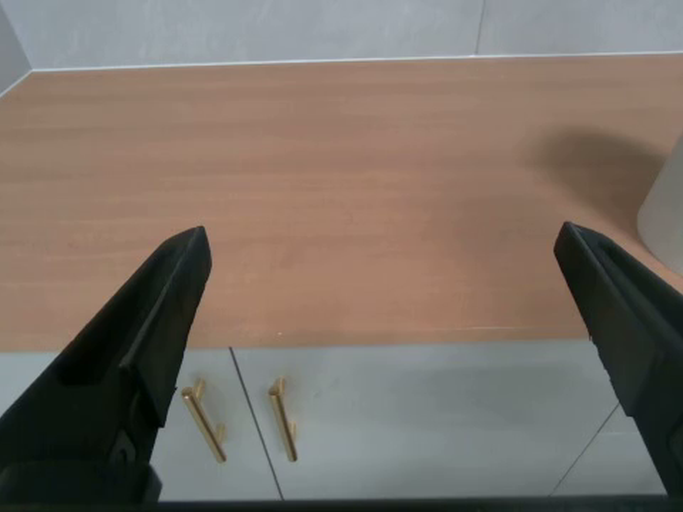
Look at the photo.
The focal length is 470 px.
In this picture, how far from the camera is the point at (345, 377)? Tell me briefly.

Seen from the camera, the point at (345, 377) lies at a depth of 0.445 meters.

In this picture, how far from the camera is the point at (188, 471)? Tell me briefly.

Seen from the camera, the point at (188, 471) lies at a depth of 0.617 meters.

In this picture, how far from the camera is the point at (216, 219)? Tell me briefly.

Seen from the camera, the point at (216, 219) lies at a depth of 0.499 meters.

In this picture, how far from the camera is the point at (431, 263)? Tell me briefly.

Seen from the camera, the point at (431, 263) lies at a depth of 0.442 meters.

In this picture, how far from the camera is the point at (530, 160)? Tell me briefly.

Seen from the camera, the point at (530, 160) lies at a depth of 0.581 meters.

